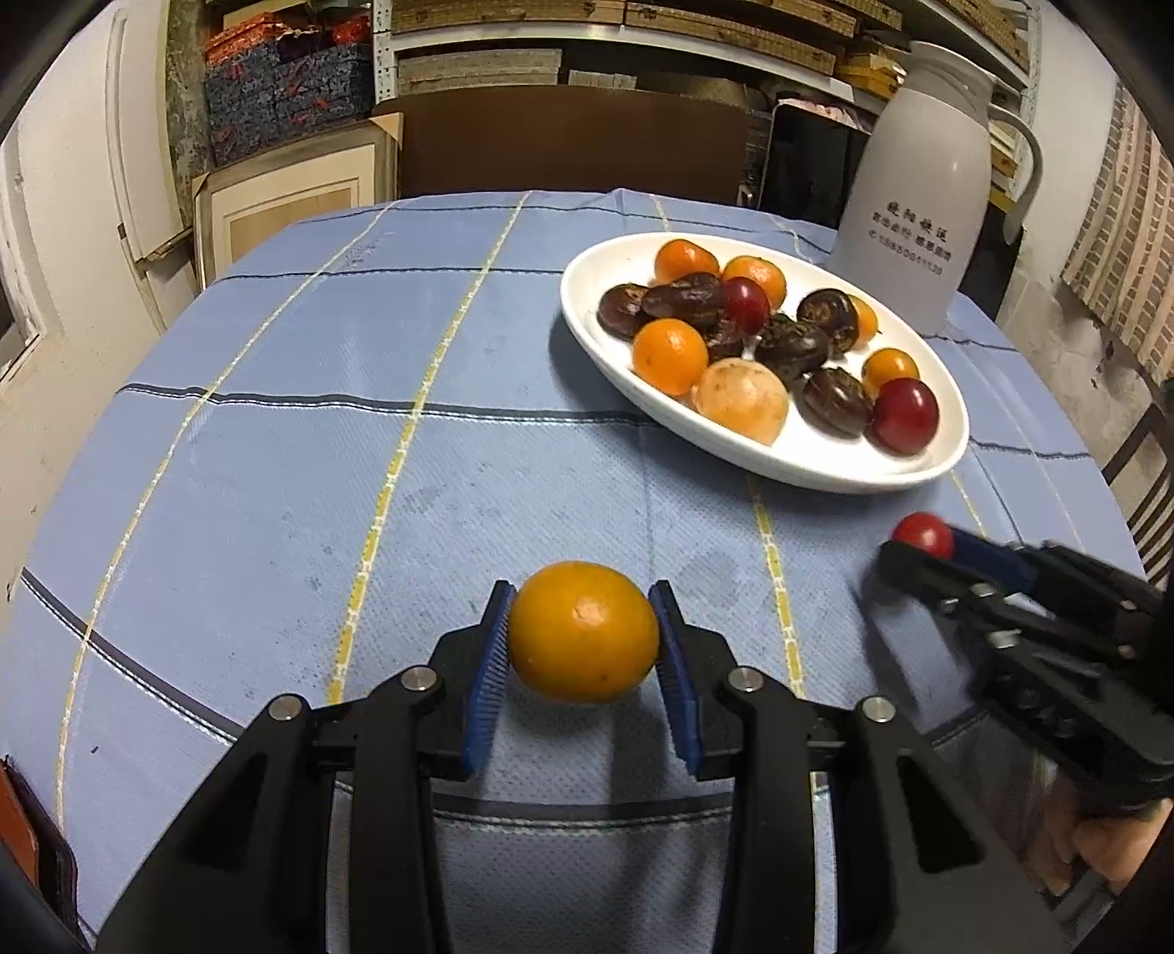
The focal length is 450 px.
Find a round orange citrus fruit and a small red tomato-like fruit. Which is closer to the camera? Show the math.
Round orange citrus fruit: at (585, 637), depth ≈ 9.3 cm
Small red tomato-like fruit: at (902, 412), depth ≈ 18.3 cm
Comparison: 9.3 < 18.3
Closer to the camera: round orange citrus fruit
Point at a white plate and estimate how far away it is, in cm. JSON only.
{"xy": [792, 461], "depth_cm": 15.0}
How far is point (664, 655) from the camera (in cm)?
9.9
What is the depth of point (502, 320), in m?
0.27
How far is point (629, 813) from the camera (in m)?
0.11
